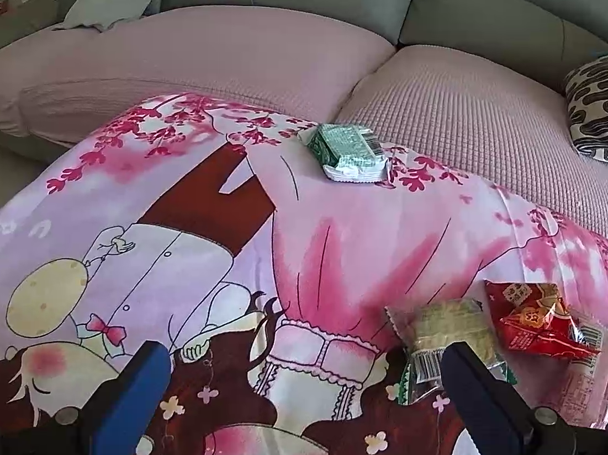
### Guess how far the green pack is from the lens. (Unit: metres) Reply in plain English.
I'd say 0.265 metres.

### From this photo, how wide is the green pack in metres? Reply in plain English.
Maybe 0.060 metres.

